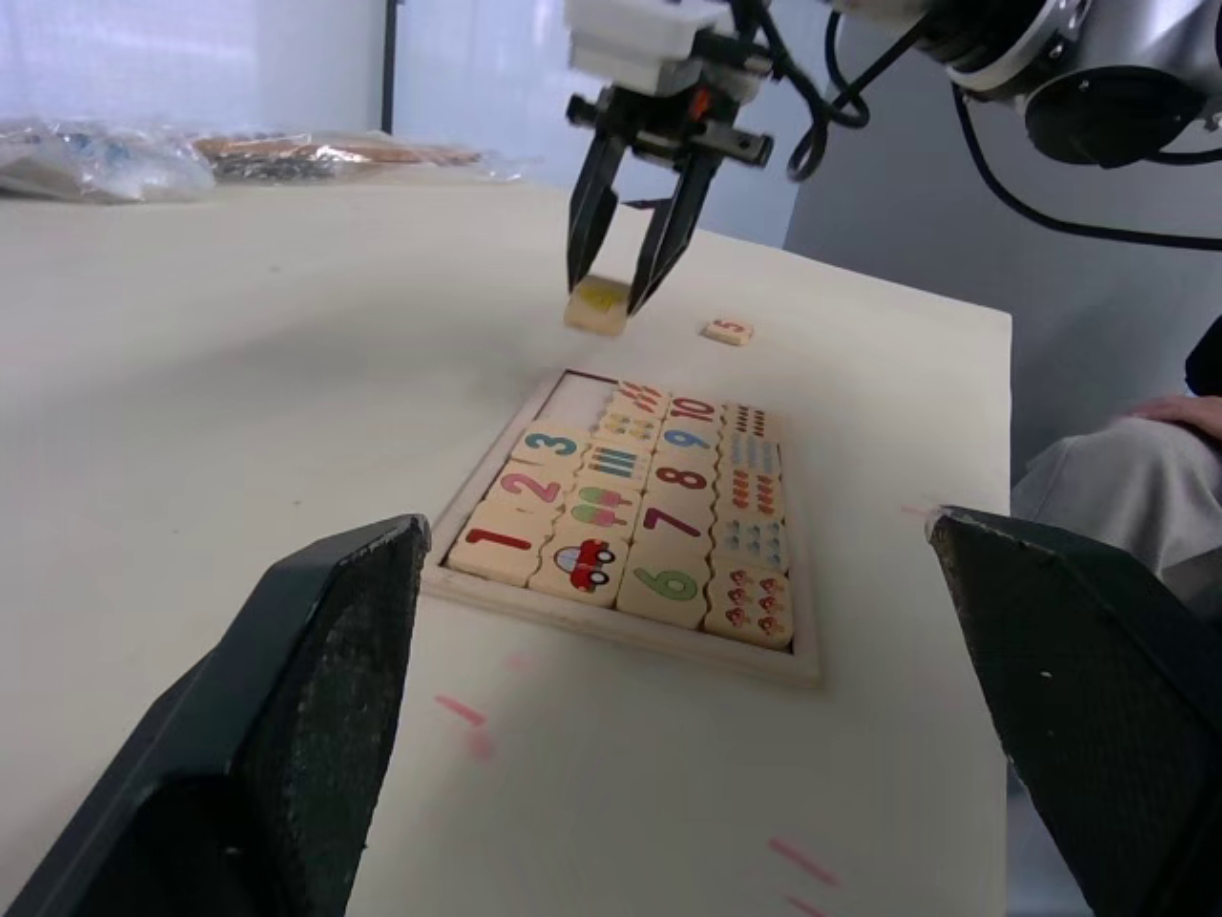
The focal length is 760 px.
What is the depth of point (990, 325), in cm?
74.6
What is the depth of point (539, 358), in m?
0.428
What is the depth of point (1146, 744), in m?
0.064
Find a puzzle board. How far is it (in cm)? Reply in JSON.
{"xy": [621, 516], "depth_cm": 29.4}
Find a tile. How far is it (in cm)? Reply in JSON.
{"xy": [499, 545], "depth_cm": 26.6}
